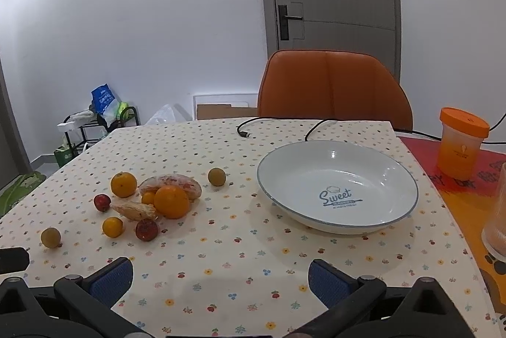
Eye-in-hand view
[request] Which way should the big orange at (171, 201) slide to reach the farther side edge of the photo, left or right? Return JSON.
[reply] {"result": "right"}
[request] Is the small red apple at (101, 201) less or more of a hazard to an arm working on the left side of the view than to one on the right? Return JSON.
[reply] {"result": "more"}
